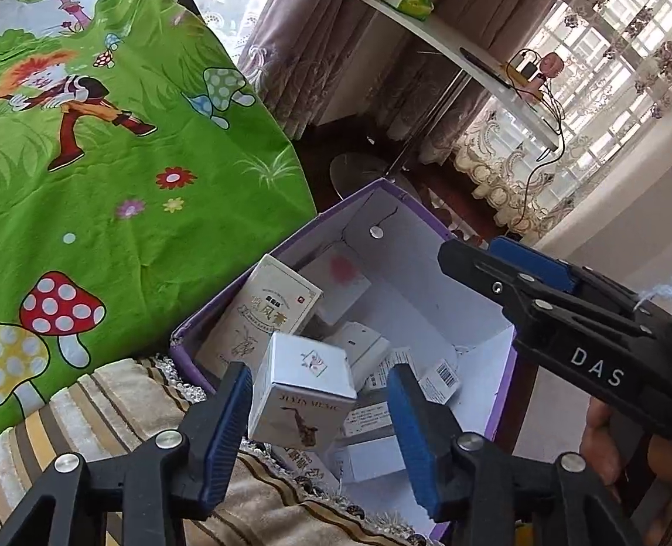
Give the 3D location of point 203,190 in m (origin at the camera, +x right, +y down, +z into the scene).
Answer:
(-0.113, -0.070, 0.288)

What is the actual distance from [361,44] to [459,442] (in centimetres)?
132.3

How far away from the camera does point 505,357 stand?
1.190 feet

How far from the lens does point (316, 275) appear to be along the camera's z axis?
0.385m

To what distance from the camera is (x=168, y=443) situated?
0.237 ft

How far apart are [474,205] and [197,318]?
1679 millimetres

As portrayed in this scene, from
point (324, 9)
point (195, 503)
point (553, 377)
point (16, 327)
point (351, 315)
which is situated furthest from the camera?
point (553, 377)

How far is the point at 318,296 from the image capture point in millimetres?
258

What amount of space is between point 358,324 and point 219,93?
0.285m

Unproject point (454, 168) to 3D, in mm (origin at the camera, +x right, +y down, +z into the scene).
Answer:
(594, -517, 1678)

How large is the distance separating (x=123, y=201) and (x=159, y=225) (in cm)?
3.9

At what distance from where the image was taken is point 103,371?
0.557 feet

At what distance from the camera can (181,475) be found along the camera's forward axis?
0.066 metres

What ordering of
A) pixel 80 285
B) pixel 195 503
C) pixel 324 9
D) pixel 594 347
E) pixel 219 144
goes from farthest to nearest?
pixel 324 9 > pixel 219 144 > pixel 80 285 > pixel 594 347 > pixel 195 503

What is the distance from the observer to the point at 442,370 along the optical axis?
386mm

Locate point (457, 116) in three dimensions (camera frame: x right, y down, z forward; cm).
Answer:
(54.2, -68.7, 142.4)

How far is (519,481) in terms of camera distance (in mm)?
64

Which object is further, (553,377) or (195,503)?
(553,377)

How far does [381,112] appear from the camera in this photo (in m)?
1.574

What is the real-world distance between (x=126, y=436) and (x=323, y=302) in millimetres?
257

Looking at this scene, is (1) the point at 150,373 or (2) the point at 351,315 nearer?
(1) the point at 150,373

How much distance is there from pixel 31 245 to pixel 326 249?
327 millimetres
